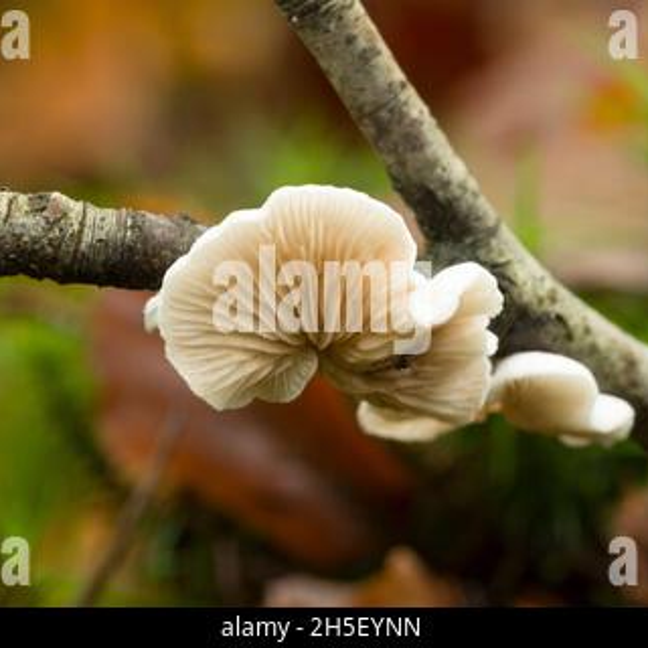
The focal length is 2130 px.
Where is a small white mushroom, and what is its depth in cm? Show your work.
Pixel: (557, 399)
Edges: (493, 375), (630, 428)
Span in the image = sqrt((630 - 493)**2 + (428 - 375)**2) = 147 px
True span ~ 1.1 cm
Distance from the camera = focal length * true span / span in the image = 2130 * 1.1 / 147 = 15.9 cm
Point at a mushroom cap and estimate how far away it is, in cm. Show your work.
Pixel: (290, 241)
Edges: (181, 373), (377, 201)
Span in the image = sqrt((377 - 181)**2 + (373 - 201)**2) = 261 px
True span ~ 1.8 cm
Distance from the camera = focal length * true span / span in the image = 2130 * 1.8 / 261 = 14.7 cm
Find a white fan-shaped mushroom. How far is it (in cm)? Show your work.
Pixel: (361, 341)
Edges: (167, 280), (495, 345)
Span in the image = sqrt((495 - 167)**2 + (345 - 280)**2) = 334 px
True span ~ 2.3 cm
Distance from the camera = focal length * true span / span in the image = 2130 * 2.3 / 334 = 14.7 cm
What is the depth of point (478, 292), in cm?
14.8
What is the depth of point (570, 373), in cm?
15.6
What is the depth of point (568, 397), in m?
0.159
